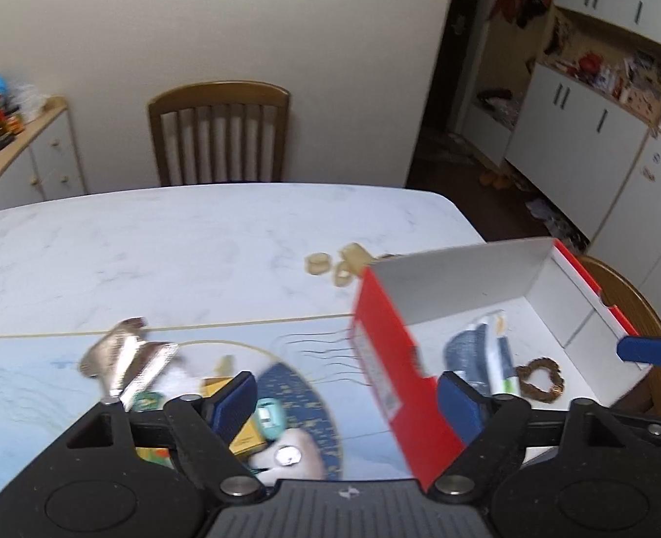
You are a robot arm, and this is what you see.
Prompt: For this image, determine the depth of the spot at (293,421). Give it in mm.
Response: Estimated at 321 mm.

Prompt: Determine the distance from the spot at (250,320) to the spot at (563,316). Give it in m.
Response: ~0.399 m

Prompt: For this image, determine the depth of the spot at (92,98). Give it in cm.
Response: The camera is 94.4 cm from the spot at (92,98).

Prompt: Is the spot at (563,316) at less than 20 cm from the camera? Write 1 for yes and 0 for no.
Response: 0

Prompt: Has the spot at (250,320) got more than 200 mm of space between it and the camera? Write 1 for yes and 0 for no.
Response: 1

